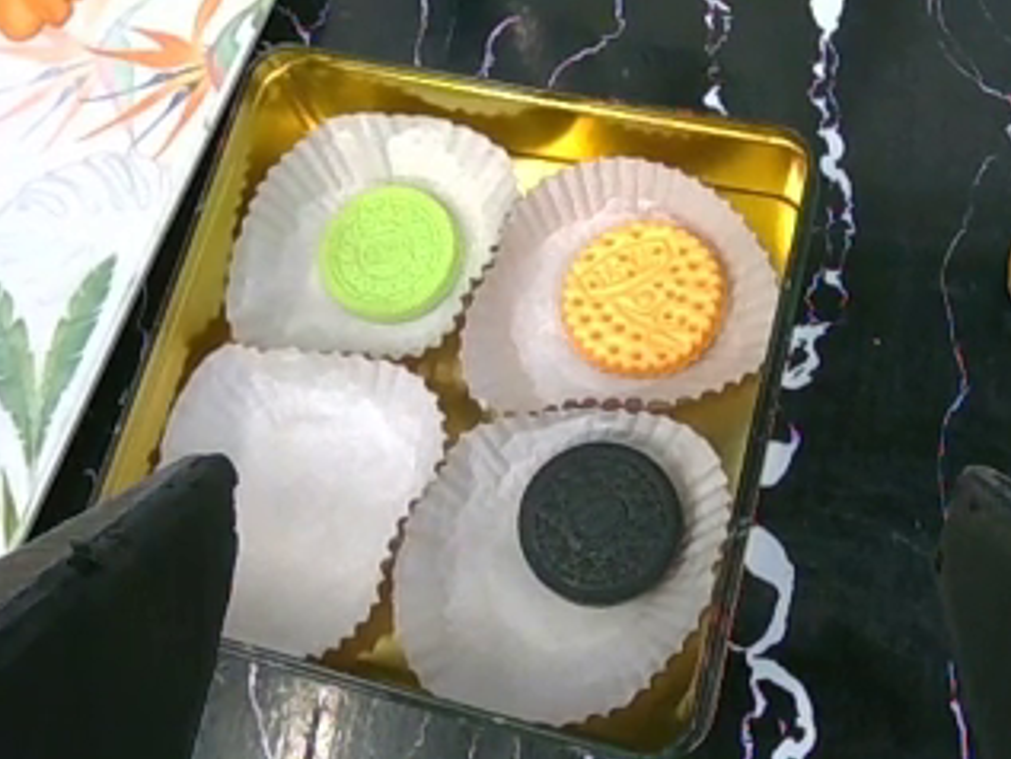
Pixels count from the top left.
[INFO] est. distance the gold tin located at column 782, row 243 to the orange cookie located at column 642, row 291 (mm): 43
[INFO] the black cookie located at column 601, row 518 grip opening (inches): 1.8
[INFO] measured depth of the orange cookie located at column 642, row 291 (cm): 36.8
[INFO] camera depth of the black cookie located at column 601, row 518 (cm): 34.8
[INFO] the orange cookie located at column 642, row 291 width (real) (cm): 4.8
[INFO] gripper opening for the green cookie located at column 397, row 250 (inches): 1.8
